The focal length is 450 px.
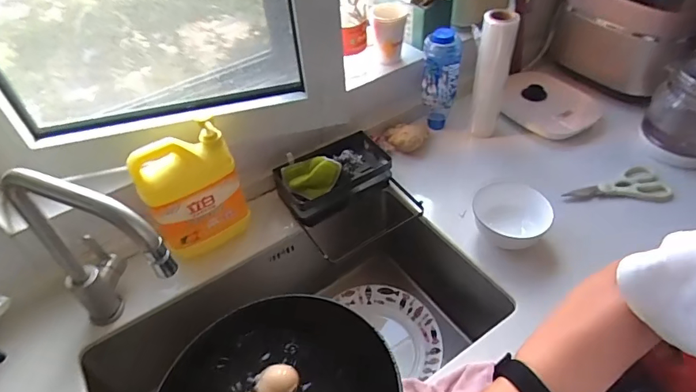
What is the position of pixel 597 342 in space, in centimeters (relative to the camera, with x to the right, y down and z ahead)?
(21.3, 12.5, 38.5)

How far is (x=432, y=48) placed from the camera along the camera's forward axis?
0.867m

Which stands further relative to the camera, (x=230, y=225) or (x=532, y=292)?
(x=230, y=225)

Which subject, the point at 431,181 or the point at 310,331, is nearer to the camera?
the point at 310,331

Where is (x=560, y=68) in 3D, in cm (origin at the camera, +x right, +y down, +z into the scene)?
(51.5, -30.9, 109.1)

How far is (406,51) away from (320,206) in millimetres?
417

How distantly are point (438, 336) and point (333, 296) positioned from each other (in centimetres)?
22.8

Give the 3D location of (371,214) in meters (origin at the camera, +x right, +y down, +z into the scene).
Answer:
(0.043, 0.034, 0.838)

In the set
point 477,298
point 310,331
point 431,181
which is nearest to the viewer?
point 310,331

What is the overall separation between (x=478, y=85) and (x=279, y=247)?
0.517 meters

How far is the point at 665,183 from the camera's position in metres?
0.836

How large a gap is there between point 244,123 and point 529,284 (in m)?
0.528

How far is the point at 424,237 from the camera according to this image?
845 mm

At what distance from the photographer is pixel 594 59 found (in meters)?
1.080

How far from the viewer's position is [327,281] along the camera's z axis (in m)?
0.948

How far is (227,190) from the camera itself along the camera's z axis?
2.411ft

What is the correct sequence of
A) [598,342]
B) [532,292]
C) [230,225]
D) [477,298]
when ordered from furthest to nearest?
[477,298], [230,225], [532,292], [598,342]

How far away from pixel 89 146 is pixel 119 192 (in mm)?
86

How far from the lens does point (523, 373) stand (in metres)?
0.393

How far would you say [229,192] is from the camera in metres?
0.739

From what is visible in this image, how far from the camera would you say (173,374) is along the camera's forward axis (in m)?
0.554

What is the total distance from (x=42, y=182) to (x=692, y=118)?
1.069 metres

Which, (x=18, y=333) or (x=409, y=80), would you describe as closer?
(x=18, y=333)
